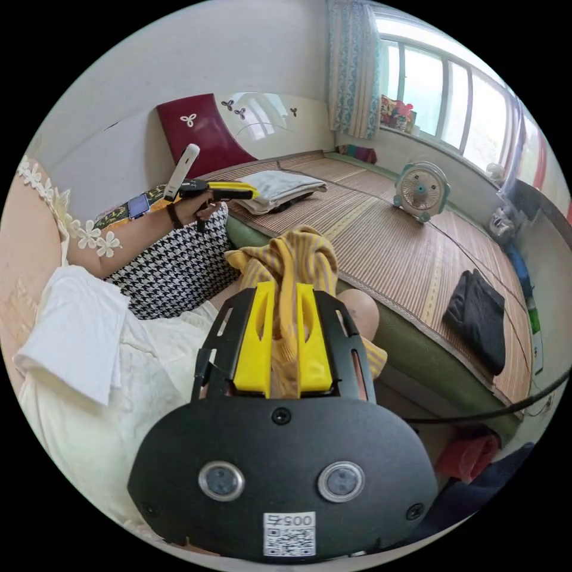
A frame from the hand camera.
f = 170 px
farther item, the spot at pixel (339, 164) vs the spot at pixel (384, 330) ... The spot at pixel (339, 164).
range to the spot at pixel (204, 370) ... 6.2 cm.
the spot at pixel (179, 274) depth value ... 57.3 cm.
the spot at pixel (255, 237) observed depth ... 60.3 cm.
